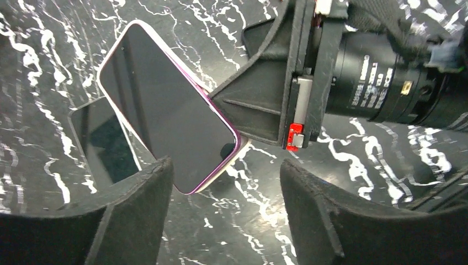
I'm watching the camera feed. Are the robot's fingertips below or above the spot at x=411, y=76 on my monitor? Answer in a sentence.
In the image, the robot's fingertips are below the spot at x=411, y=76.
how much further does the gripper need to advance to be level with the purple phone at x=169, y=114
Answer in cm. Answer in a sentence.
Looking down the gripper's axis, the fingertips are behind the purple phone at x=169, y=114 by 5.5 centimetres.
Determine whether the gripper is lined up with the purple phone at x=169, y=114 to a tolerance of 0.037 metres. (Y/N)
N
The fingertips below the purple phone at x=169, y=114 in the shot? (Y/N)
Y.
